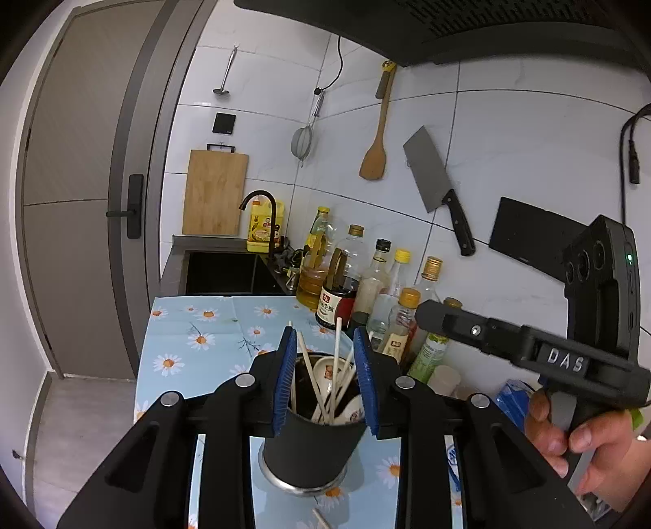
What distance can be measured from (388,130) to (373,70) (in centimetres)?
27.3

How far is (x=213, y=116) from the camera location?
0.821 metres

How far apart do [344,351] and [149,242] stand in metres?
0.955

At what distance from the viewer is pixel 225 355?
0.445m

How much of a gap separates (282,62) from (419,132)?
2.768 ft

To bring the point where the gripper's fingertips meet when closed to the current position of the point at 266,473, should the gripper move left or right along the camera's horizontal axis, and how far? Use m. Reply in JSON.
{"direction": "left", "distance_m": 0.077}

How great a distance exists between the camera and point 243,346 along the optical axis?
0.484 metres

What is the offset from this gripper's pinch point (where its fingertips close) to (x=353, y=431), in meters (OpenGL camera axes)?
(0.023, -0.103, -0.056)

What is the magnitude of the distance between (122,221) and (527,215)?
1.320m

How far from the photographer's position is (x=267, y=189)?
106.6cm

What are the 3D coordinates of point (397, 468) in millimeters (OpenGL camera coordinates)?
(102, -285, -273)

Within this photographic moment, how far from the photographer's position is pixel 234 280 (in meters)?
1.054

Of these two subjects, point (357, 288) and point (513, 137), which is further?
point (357, 288)

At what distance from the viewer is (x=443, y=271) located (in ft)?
1.457

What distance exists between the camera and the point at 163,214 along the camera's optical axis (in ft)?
2.926

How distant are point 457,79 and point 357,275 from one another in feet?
1.693

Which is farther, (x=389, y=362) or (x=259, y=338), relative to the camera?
(x=259, y=338)

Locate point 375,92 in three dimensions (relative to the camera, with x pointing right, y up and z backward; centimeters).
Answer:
(14.2, 53.1, -59.6)

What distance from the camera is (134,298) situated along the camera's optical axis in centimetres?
95.6

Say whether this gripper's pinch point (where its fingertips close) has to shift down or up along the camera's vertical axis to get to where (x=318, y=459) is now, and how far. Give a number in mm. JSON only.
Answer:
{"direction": "down", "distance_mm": 145}

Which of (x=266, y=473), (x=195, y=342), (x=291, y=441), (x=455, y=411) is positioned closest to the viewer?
(x=455, y=411)

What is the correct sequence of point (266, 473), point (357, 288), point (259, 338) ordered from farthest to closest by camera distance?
point (357, 288), point (259, 338), point (266, 473)

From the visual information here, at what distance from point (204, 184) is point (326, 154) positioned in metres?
0.513

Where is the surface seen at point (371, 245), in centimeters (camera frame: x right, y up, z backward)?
(11.3, 6.7, -63.3)

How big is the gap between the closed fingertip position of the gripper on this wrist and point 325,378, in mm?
161

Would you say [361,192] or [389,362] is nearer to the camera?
[389,362]

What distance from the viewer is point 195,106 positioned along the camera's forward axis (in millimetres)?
765
